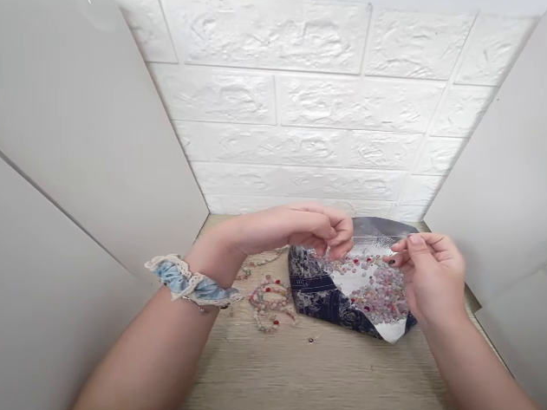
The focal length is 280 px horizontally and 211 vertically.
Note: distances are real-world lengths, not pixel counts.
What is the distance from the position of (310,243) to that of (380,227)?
0.196m

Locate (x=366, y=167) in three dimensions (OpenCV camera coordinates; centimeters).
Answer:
(13.9, -7.5, 41.3)

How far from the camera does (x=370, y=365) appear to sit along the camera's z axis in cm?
25.9

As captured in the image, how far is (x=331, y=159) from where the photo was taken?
41.2 cm

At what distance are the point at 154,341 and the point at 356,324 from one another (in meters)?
0.204

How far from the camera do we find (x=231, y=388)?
253 millimetres

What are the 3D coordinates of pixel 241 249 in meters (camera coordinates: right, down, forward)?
(-0.026, 0.049, 0.231)

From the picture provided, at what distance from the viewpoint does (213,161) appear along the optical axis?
0.443m

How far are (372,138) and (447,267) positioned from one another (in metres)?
0.249

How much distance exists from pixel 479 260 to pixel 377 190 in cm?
20.8

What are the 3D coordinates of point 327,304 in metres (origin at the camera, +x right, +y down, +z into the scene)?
(0.063, 0.156, 0.304)

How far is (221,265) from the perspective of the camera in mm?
227

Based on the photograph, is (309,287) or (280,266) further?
(280,266)

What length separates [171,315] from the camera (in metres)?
0.214

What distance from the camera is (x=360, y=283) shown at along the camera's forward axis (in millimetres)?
359

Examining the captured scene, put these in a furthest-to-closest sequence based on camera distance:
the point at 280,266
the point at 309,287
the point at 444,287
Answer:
the point at 280,266 > the point at 309,287 > the point at 444,287

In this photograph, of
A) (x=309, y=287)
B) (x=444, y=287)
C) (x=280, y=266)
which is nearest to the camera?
(x=444, y=287)

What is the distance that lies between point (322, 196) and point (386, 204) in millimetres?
116

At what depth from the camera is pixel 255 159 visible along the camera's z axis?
43.0 centimetres

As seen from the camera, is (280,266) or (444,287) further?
(280,266)

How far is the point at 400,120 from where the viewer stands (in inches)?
13.93

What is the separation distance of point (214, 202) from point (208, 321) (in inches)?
12.45
